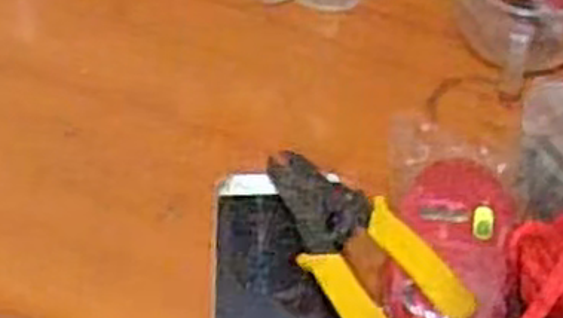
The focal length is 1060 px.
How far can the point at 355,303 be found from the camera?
53.3 cm

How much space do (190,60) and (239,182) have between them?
133 millimetres

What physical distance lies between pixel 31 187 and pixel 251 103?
0.145 m

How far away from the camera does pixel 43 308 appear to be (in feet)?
1.906

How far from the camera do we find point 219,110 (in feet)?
2.231

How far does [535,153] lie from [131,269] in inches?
9.21

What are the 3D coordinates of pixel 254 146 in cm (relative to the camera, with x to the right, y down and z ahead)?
(-1.6, -0.8, 66.3)

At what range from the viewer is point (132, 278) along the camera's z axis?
0.596m

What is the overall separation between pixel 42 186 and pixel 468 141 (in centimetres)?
25.7

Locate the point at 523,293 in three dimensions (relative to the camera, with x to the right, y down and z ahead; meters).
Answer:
(0.121, 0.068, 0.526)

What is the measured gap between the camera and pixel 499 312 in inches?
20.81

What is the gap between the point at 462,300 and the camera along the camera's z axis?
51.3cm

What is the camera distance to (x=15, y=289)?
0.588 m

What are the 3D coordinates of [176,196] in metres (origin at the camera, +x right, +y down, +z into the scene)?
(-0.062, 0.022, 0.636)

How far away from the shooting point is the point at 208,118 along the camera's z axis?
67.6 centimetres

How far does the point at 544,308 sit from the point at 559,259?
0.026 m

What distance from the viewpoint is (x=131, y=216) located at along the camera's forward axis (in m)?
0.626
